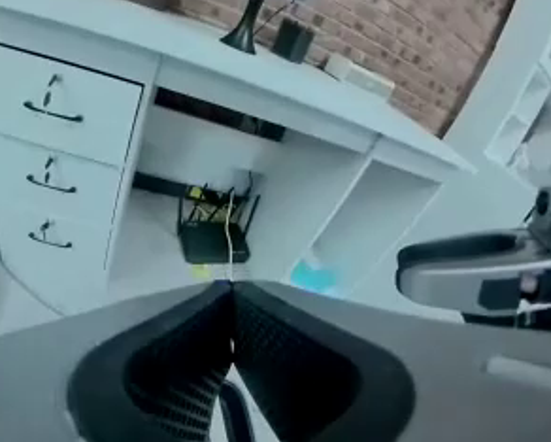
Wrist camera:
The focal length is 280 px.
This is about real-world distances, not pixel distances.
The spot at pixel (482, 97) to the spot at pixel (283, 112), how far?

1.306 meters

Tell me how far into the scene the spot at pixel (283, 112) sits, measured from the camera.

0.541 meters

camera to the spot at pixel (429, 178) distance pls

0.781 meters

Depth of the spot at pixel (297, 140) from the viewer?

0.980 meters

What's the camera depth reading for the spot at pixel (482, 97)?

1.229 meters

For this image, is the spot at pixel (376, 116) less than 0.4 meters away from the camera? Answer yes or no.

No

